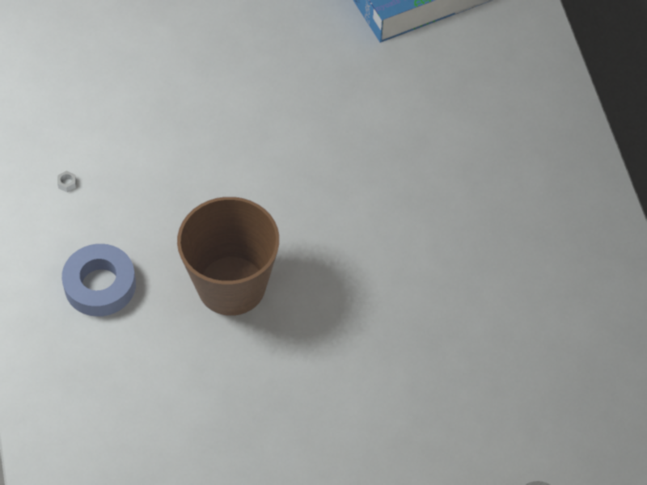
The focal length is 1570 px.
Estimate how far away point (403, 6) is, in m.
1.504
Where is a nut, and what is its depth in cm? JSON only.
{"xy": [64, 177], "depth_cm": 143.3}
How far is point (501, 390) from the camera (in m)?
1.333
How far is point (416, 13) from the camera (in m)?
1.515
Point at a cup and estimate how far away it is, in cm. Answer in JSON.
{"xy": [229, 252], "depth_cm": 138.8}
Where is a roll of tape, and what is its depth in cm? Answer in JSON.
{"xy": [107, 296], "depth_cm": 135.3}
